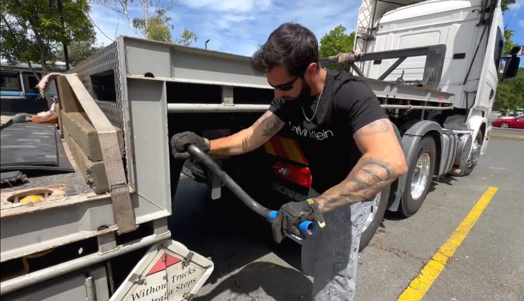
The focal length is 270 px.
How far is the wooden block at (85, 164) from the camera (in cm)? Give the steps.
Edge pixels: (66, 131), (97, 193)
Physical size ≈ 31.4 cm
Size in pixels = sqrt((97 - 66)^2 + (193 - 131)^2) = 69 px
Distance = focal length * physical size / size in pixels = 270 * 31.4 / 69 = 122.9 cm
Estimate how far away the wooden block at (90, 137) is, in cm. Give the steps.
Edge pixels: (62, 124), (123, 152)
Physical size ≈ 32.5 cm
Size in pixels = sqrt((123 - 62)^2 + (152 - 124)^2) = 67 px
Distance = focal length * physical size / size in pixels = 270 * 32.5 / 67 = 131.0 cm
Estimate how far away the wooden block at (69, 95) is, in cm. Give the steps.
Edge pixels: (57, 77), (76, 112)
Physical size ≈ 31.5 cm
Size in pixels = sqrt((76 - 57)^2 + (112 - 77)^2) = 40 px
Distance = focal length * physical size / size in pixels = 270 * 31.5 / 40 = 212.6 cm
